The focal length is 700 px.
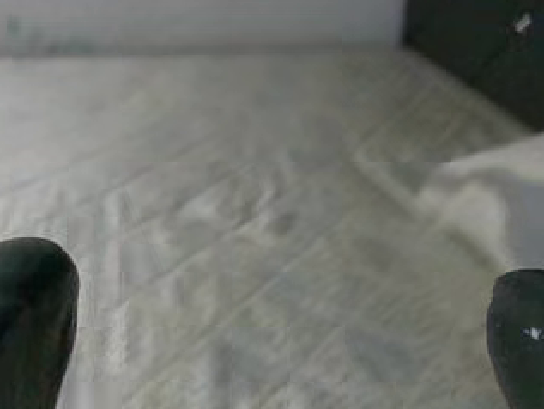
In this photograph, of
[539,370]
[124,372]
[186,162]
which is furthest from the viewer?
[186,162]

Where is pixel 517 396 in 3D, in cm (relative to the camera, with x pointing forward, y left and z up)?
(9.6, -3.4, -2.6)

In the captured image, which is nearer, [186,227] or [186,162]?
[186,227]

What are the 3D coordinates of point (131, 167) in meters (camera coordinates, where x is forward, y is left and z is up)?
(1.011, 0.205, 0.053)

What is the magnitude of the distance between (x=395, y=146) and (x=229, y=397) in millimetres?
635

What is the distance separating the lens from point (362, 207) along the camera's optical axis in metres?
0.964

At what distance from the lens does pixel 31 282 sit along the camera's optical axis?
0.086 metres

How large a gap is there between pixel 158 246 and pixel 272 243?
5.50 inches

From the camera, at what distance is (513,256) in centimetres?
79.0

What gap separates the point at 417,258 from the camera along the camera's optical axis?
86.1 cm

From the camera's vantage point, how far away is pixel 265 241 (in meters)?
0.866

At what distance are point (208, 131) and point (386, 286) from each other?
46.7 centimetres

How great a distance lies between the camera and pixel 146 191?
3.124ft

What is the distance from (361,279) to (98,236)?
1.051 feet

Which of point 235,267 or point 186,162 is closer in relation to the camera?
point 235,267

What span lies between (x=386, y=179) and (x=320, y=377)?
0.453m

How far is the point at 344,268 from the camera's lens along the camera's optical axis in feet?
2.714

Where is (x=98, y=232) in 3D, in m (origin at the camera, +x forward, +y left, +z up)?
(0.850, 0.214, -0.035)

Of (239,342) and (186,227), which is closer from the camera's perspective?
(239,342)

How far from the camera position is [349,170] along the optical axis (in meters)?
1.058

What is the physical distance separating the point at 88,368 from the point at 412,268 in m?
0.403

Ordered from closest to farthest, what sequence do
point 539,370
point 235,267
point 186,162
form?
point 539,370 < point 235,267 < point 186,162

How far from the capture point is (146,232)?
0.858 metres
